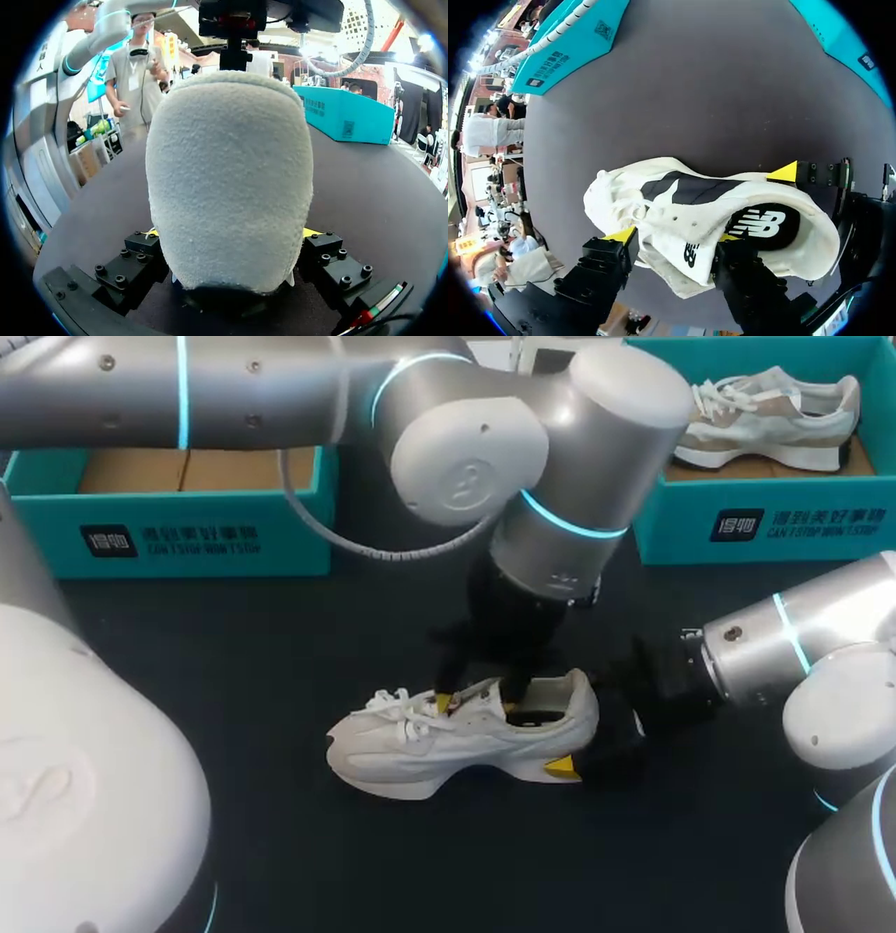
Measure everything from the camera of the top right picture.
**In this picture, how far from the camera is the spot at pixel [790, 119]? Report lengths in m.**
0.132 meters

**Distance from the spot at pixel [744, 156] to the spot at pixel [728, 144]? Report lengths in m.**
0.024 meters

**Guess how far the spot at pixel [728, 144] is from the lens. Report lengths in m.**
0.164 meters

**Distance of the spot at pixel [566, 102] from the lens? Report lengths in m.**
0.257 meters

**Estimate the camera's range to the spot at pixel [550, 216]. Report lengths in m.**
0.341 meters

